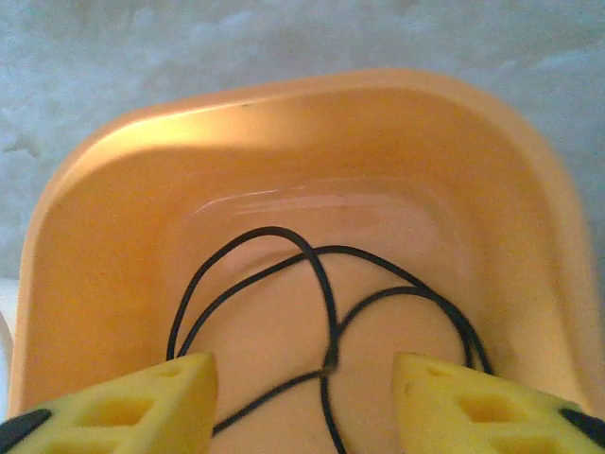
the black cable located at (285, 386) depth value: 0.156 metres
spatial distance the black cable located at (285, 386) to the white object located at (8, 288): 0.159 metres
